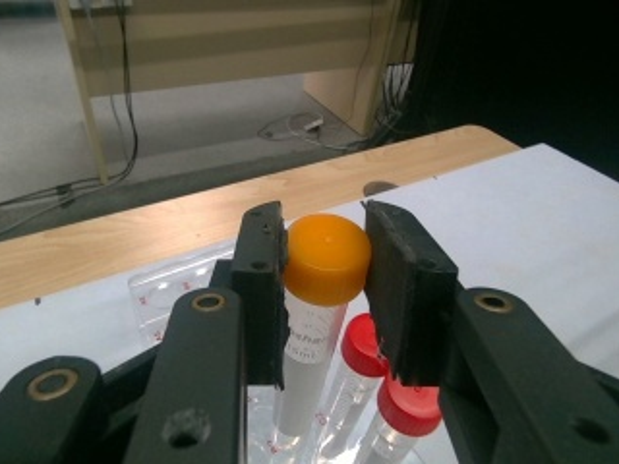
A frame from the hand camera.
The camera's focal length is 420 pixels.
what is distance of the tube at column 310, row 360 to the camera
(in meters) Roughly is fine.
0.12 meters or so.

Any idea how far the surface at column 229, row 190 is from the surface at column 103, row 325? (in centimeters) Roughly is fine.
Roughly 21 centimeters in a straight line.

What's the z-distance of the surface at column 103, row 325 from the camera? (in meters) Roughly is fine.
Roughly 0.28 meters from the viewpoint.

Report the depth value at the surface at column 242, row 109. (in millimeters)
It's 2109 millimeters away.

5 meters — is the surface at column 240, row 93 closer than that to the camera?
yes

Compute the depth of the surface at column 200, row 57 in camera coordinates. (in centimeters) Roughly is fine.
Looks like 139 centimeters.

